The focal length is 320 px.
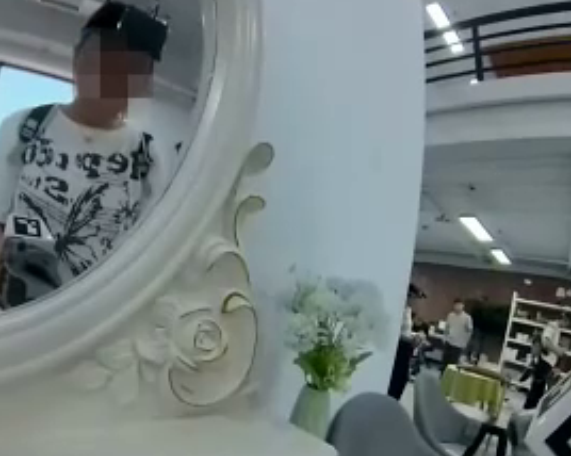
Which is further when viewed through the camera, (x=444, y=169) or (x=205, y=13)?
(x=444, y=169)

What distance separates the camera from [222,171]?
32.9 cm

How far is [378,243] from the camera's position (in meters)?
0.671

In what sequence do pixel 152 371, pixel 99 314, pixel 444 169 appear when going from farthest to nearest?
1. pixel 444 169
2. pixel 152 371
3. pixel 99 314

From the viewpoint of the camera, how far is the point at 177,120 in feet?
1.066

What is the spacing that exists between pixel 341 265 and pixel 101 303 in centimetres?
41.3

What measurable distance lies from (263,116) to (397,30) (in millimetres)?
598

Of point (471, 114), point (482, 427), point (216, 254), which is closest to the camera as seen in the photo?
point (216, 254)

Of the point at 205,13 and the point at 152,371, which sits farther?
the point at 205,13

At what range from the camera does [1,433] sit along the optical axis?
0.543ft

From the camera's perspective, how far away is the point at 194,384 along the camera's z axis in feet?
0.980

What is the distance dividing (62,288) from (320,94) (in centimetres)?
45.3

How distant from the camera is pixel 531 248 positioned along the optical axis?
13.366 ft

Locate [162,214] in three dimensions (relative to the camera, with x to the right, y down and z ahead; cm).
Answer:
(-11.1, -1.6, 28.6)

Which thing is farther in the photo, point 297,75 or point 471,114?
point 471,114

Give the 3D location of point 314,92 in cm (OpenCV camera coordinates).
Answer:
(4.6, -20.8, 50.2)

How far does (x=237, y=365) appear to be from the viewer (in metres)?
0.342

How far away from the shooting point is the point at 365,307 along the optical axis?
0.367 meters

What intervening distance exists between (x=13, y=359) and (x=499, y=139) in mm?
3092

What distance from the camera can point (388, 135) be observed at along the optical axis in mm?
713

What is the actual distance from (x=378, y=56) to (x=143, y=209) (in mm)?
631

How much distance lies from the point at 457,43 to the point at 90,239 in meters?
3.648

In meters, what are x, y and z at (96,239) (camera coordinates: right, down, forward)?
(-0.160, 0.004, 0.249)
